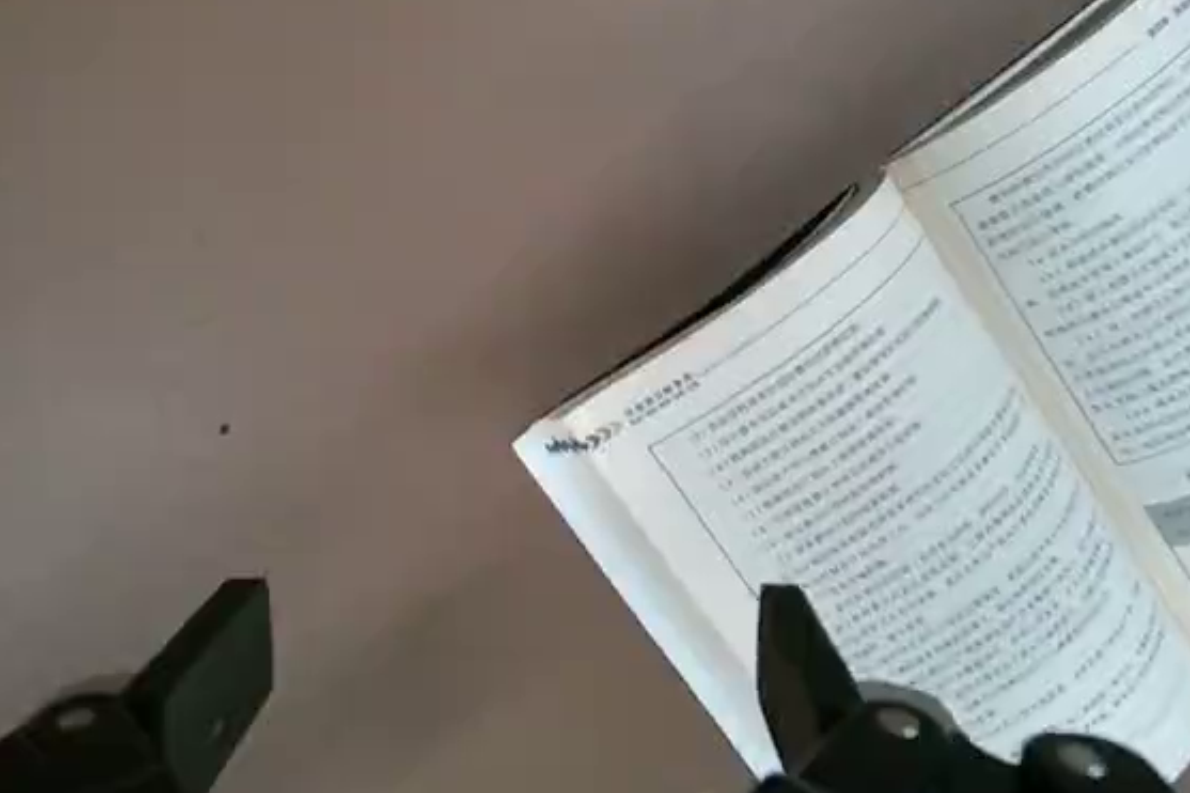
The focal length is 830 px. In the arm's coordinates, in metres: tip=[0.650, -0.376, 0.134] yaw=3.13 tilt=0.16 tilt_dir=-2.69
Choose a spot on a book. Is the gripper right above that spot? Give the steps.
Book: at (956, 420)
Where the gripper would land: (491, 448)
Gap right in the picture ≈ 0.152 m
Gap up in the picture ≈ 0.012 m
Picture right, in the arm's axes = (cos(yaw), sin(yaw)) = (cos(3.13), sin(3.13)) = (-1.000, 0.012)
Picture up, in the arm's axes = (-sin(yaw), cos(yaw)) = (-0.012, -1.000)
Move = gap right * picture right + gap up * picture up = 0.152 * (-1.000, 0.012) + 0.012 * (-0.012, -1.000) = (-0.152, -0.010) m
New position = tip + move = (0.650, -0.376) + (-0.152, -0.010) = (0.498, -0.386) m
Length of the move = sqrt((-0.152)^2 + (-0.010)^2) = 0.152 m
Lined up (within 0.02 m)? 0.152 >= 0.02, so no
